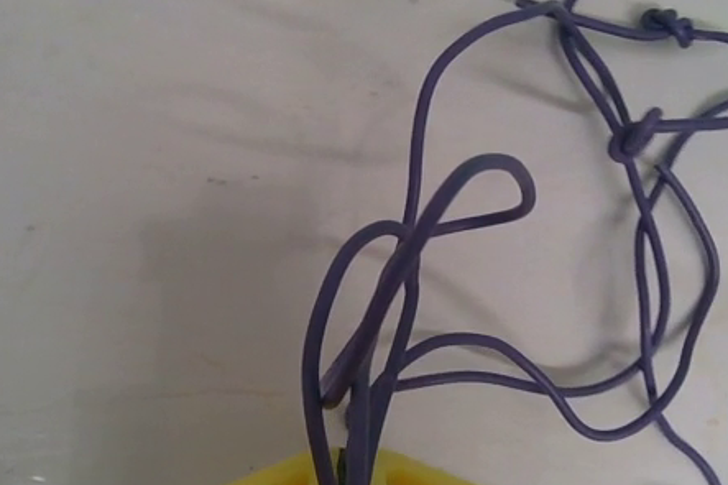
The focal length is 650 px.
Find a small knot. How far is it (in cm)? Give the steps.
Location: (658, 20)
Opposite edges: (644, 12), (693, 36)
Size in the image = sqrt((693 - 644)^2 + (36 - 12)^2) = 55 px
Physical size ≈ 1.1 cm
Depth = focal length * physical size / size in the image = 650 * 1.1 / 55 = 13.0 cm
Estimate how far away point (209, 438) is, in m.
0.11
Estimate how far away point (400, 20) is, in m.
0.12
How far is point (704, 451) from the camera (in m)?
0.12
